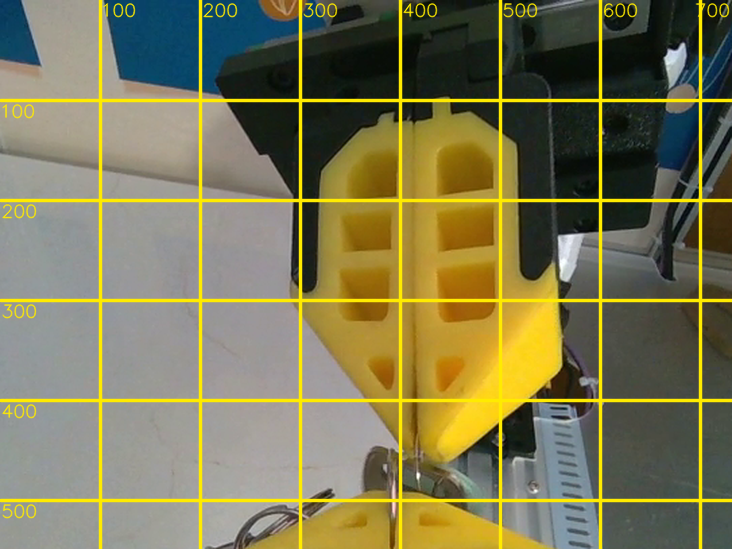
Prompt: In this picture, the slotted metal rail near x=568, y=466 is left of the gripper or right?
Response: I'm going with right.

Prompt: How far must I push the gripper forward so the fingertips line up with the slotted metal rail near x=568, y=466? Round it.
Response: 0.31 m along the approach axis.

